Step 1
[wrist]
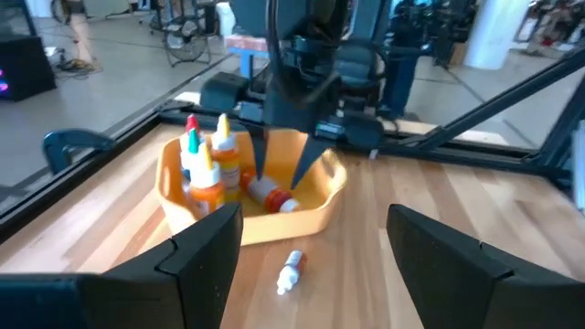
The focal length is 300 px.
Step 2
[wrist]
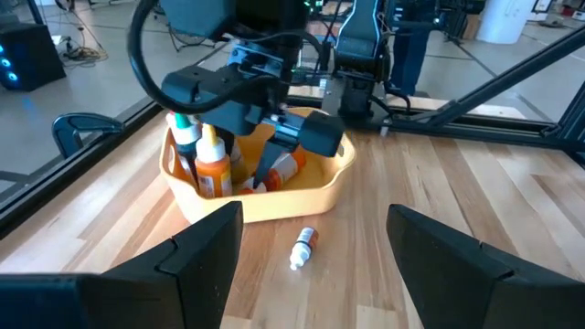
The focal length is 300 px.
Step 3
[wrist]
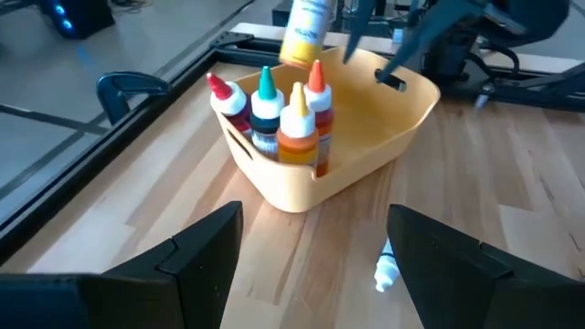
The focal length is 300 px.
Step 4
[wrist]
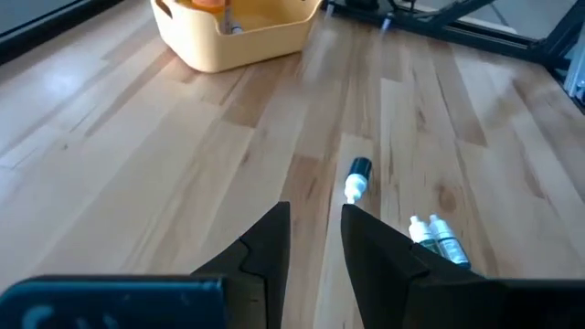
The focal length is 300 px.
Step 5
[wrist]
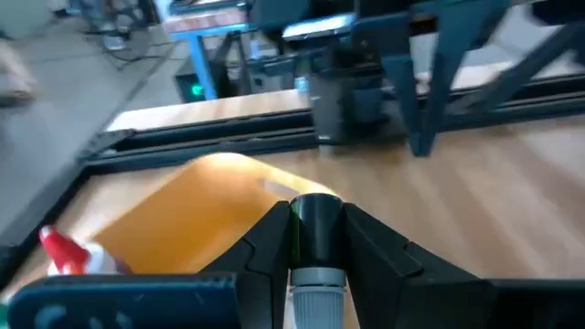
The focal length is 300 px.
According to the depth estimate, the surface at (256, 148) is 0.38 metres from the camera.
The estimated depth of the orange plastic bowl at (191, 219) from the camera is 0.25 metres.
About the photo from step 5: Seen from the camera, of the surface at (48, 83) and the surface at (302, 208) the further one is the surface at (48, 83).
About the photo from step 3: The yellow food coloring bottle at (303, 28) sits 0.25 metres from the camera.
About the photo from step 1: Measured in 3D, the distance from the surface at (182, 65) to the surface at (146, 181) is 3.97 metres.
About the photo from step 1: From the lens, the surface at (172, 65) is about 3.89 metres away.
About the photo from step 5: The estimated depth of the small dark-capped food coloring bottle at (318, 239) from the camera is 0.09 metres.
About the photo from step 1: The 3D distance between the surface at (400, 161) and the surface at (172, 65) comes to 4.03 metres.
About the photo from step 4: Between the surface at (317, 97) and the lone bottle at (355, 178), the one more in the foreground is the lone bottle at (355, 178).
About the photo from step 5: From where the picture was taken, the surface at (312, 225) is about 0.09 metres away.
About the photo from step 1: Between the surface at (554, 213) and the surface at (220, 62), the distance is 4.17 metres.
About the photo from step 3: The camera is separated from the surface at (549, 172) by 0.32 metres.
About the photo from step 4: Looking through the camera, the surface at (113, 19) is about 0.41 metres away.
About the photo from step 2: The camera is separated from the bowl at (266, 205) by 0.31 metres.
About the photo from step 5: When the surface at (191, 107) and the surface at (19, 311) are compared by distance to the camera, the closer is the surface at (19, 311).
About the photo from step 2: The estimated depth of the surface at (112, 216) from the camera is 0.34 metres.
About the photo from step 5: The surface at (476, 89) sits 0.36 metres from the camera.
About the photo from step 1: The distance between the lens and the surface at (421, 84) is 3.82 metres.
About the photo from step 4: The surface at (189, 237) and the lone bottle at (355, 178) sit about 0.14 metres from each other.
